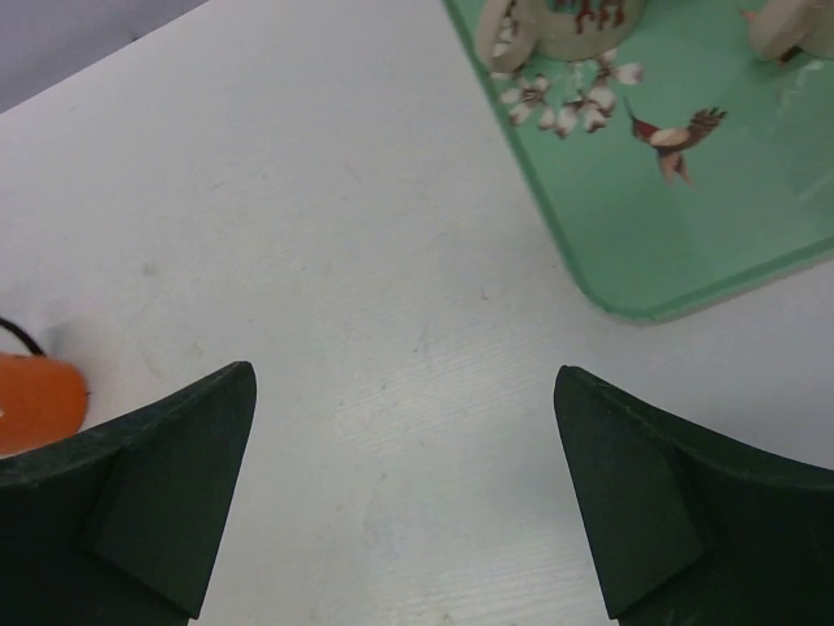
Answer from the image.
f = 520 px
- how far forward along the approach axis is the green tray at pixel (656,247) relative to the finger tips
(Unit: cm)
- About 17.5 centimetres along the axis.
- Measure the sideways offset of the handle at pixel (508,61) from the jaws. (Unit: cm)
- Roughly 7.3 centimetres right for the handle at pixel (508,61).
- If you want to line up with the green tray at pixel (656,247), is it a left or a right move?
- Right.
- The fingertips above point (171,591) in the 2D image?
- Yes.
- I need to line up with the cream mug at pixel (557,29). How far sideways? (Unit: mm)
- Just about 103 millimetres right.
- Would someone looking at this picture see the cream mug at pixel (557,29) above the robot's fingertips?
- Yes.
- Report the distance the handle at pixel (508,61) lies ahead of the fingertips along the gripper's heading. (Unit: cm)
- 30.2 centimetres.
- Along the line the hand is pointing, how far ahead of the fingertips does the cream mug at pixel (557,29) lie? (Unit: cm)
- About 30.0 centimetres.
